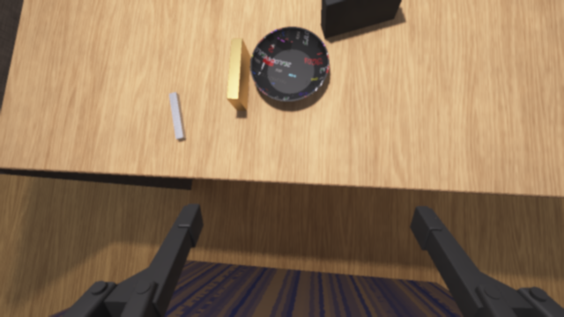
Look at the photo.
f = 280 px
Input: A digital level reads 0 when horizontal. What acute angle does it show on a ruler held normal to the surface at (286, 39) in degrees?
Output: 41 deg
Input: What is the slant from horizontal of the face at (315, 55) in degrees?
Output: 43 deg
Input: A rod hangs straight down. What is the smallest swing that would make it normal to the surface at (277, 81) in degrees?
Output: 0 deg
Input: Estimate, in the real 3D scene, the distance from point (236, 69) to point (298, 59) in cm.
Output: 11.0cm
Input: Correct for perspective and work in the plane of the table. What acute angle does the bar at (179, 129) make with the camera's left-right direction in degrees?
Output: 78 deg
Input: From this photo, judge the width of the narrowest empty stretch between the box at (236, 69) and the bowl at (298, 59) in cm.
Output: 0.8cm
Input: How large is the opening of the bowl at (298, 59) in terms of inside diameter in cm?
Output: 11.9cm
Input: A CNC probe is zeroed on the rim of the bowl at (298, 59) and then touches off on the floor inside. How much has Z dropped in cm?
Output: 2.8cm
